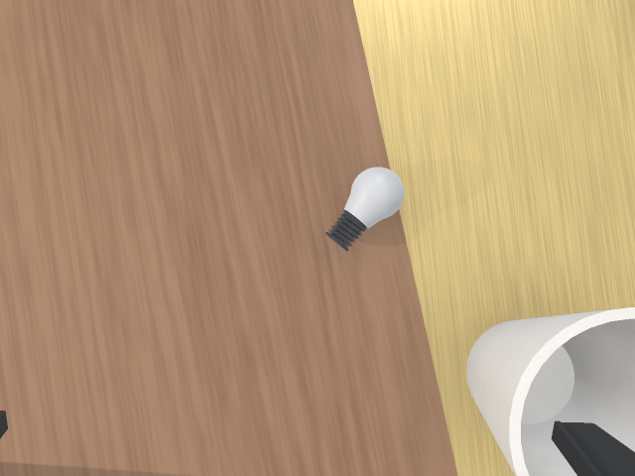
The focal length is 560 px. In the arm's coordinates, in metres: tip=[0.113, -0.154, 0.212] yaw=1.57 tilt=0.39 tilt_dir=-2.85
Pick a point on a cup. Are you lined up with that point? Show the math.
Cup: pixel (590, 385)
Going straight down, the gripper lands at: (319, 340)
Gap right in the picture: about 0.114 m
Gap up in the picture: about -0.014 m
Picture right, in the arm's axes = (cos(yaw), sin(yaw)) = (cos(1.57), sin(1.57)) = (0.001, 1.000)
Picture up, in the arm's axes = (-sin(yaw), cos(yaw)) = (-1.000, 0.001)
Move = gap right * picture right + gap up * picture up = 0.114 * (0.001, 1.000) + (-0.014) * (-1.000, 0.001) = (0.014, 0.114) m
Goal = tip + move = (0.113, -0.154) + (0.014, 0.114) = (0.127, -0.040) m
Length of the move = sqrt(0.014^2 + 0.114^2) = 0.115 m
Lined up (within 0.02 m)? 0.115 >= 0.02, so no
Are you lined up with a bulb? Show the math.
Bulb: pixel (367, 204)
Going straight down, the gripper lands at: (319, 340)
Gap right in the picture: about 0.022 m
Gap up in the picture: about 0.062 m
Picture right, in the arm's axes = (cos(yaw), sin(yaw)) = (cos(1.57), sin(1.57)) = (0.001, 1.000)
Picture up, in the arm's axes = (-sin(yaw), cos(yaw)) = (-1.000, 0.001)
Move = gap right * picture right + gap up * picture up = 0.022 * (0.001, 1.000) + 0.062 * (-1.000, 0.001) = (-0.062, 0.022) m
Goal = tip + move = (0.113, -0.154) + (-0.062, 0.022) = (0.051, -0.132) m
Length of the move = sqrt((-0.062)^2 + 0.022^2) = 0.066 m
Lined up (within 0.02 m)? 0.066 >= 0.02, so no
